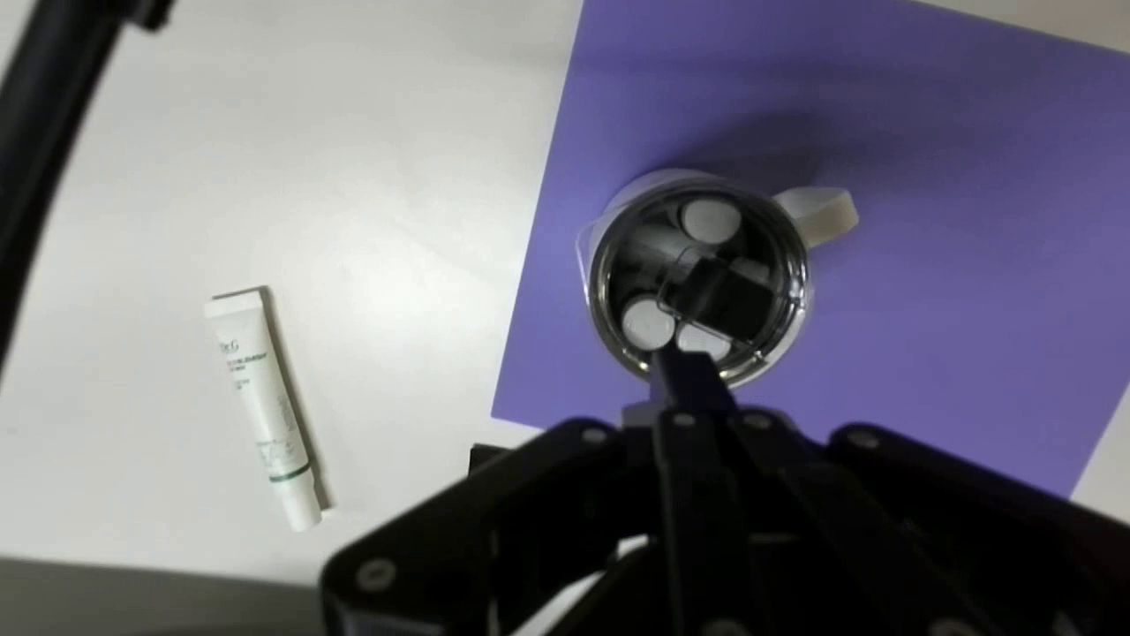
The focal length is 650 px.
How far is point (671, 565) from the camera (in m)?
0.080
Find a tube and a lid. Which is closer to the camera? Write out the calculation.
Tube: at (265, 407), depth ≈ 36.5 cm
Lid: at (652, 246), depth ≈ 24.7 cm
Depths: 24.7 < 36.5
Answer: lid
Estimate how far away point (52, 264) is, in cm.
36.7
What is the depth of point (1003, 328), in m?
0.344
